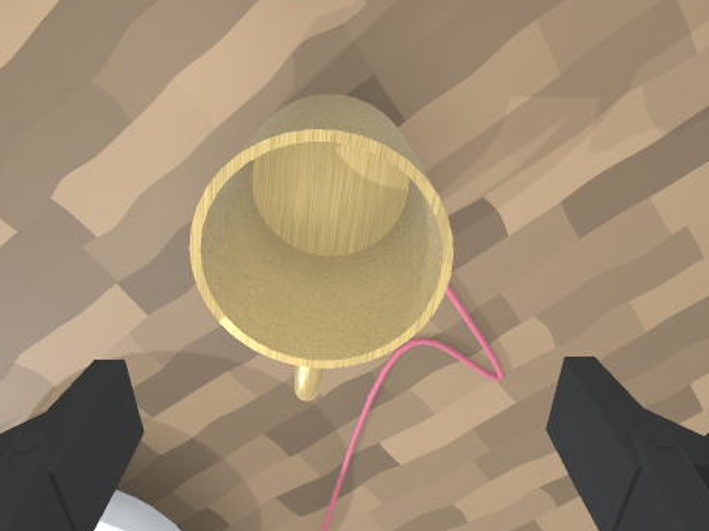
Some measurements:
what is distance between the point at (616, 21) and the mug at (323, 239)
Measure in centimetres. Roughly 14.5 cm.
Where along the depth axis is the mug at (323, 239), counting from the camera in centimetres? The mug at (323, 239) sits about 21.4 cm away.
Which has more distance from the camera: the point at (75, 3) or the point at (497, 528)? The point at (497, 528) is farther.
